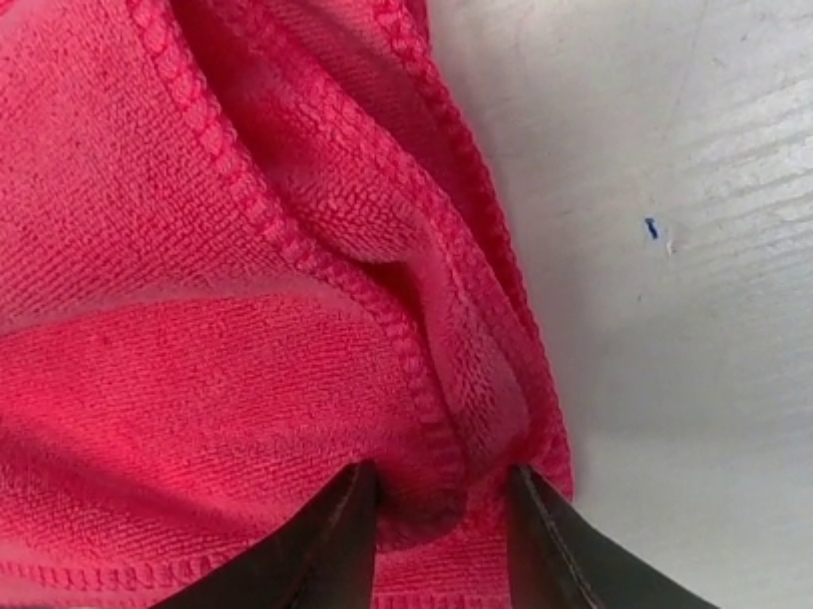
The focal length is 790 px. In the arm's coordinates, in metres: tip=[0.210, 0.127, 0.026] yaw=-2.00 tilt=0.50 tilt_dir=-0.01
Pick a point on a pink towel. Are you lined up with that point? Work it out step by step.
Pink towel: at (153, 255)
Where the gripper would land: (440, 481)
Offset right in the image: about -0.038 m
Offset up in the image: about 0.047 m
Image right, in the arm's axes = (cos(yaw), sin(yaw)) = (cos(-2.00), sin(-2.00)) = (-0.416, -0.909)
Image up, in the arm's axes = (-sin(yaw), cos(yaw)) = (0.909, -0.416)
Move = offset right * image right + offset up * image up = -0.038 * (-0.416, -0.909) + 0.047 * (0.909, -0.416) = (0.059, 0.015) m
New position = tip + move = (0.210, 0.127) + (0.059, 0.015) = (0.269, 0.142) m
Length of the move = sqrt(0.059^2 + 0.015^2) = 0.061 m
Lined up (within 0.02 m)? 0.061 >= 0.02, so no
